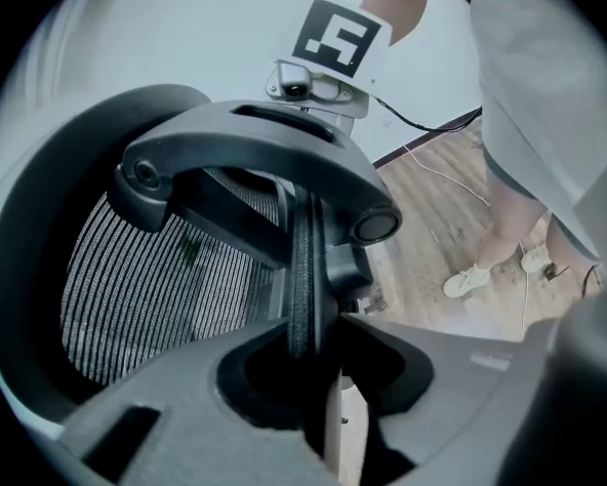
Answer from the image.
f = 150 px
Camera-to-spot at pixel [423, 153] range? Report lengths in inches.
Answer: Roughly 38.0 inches.
Is the spot at pixel [435, 275] more than 13 inches from where the picture was taken?
Answer: yes
Depth comparison between the spot at pixel [395, 306] and the spot at pixel [438, 305]: which is farther?
Answer: The farther one is the spot at pixel [395, 306].
